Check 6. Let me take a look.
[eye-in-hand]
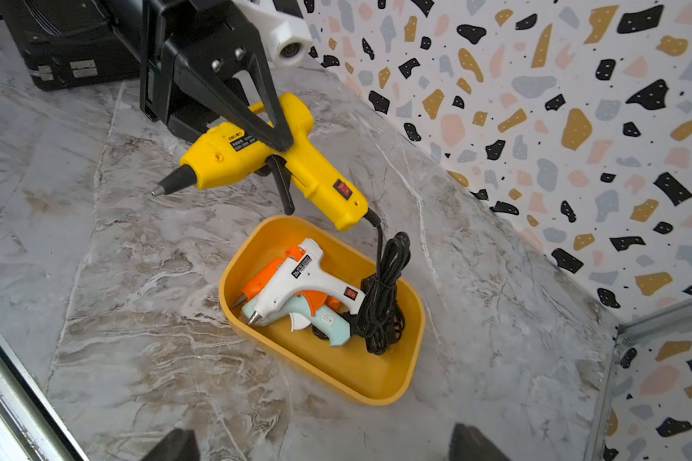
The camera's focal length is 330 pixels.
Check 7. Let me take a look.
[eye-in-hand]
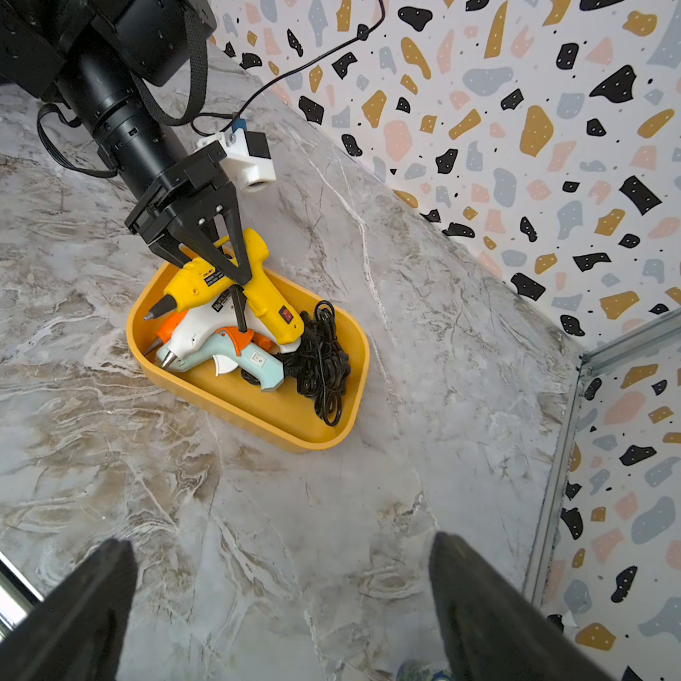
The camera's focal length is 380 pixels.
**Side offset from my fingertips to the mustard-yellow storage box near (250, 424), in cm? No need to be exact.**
Left by 4 centimeters.

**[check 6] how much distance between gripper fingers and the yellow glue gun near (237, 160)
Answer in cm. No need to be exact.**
18 centimeters.

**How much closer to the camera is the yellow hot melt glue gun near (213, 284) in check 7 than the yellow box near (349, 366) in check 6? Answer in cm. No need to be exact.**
9 centimeters.

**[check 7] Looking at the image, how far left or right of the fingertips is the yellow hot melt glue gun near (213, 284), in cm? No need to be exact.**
Left by 7 centimeters.

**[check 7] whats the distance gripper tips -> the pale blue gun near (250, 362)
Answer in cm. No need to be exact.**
30 centimeters.

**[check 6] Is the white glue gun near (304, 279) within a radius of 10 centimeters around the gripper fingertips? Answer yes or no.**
No.

